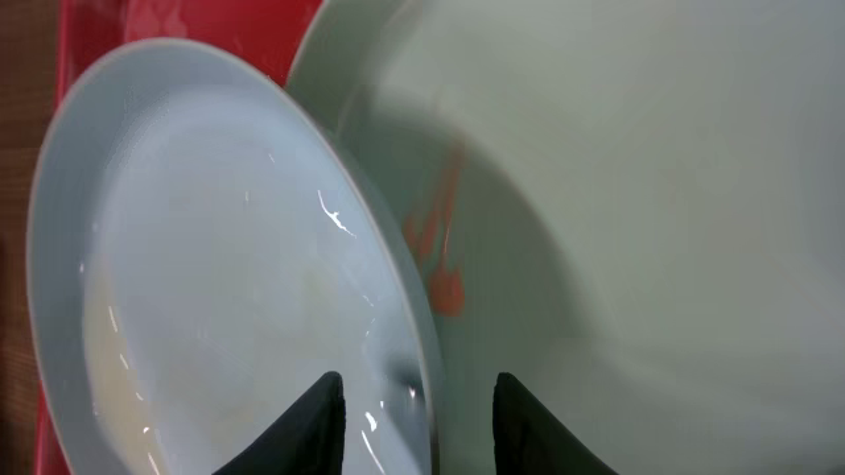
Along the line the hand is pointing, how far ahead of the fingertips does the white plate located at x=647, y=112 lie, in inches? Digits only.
1.4

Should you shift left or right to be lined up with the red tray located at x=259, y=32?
left

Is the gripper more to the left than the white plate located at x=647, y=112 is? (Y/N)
Y

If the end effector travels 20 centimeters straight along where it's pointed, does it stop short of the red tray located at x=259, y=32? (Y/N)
N

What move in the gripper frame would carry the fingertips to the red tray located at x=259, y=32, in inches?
left by 2.2, then up by 2.9, then forward by 3.5

